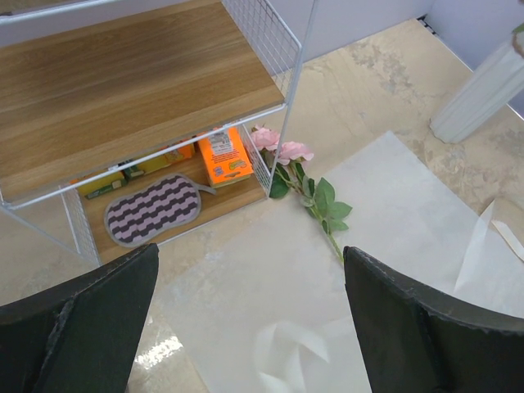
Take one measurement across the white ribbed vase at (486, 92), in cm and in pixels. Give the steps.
Physical span ≈ 7.6 cm
Endpoints: (471, 77), (501, 107)
Span in the image = sqrt((501 - 471)^2 + (107 - 77)^2) = 42 px
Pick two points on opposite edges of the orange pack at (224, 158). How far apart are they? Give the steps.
Physical span ≈ 7.1 cm
Endpoints: (205, 165), (244, 151)
Span in the image = sqrt((244 - 205)^2 + (165 - 151)^2) = 41 px
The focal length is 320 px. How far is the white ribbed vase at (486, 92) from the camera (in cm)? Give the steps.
Depth = focal length * physical span / span in the image = 320 * 7.6 / 42 = 57.9 cm
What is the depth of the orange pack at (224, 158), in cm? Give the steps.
Depth = focal length * physical span / span in the image = 320 * 7.1 / 41 = 55.4 cm
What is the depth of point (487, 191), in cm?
64.0
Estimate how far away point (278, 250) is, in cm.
54.7
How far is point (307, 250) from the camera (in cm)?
55.3
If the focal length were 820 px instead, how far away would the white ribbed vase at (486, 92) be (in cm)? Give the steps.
Depth = focal length * physical span / span in the image = 820 * 7.6 / 42 = 148.4 cm
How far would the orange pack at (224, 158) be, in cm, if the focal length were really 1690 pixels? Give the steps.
Depth = focal length * physical span / span in the image = 1690 * 7.1 / 41 = 292.7 cm
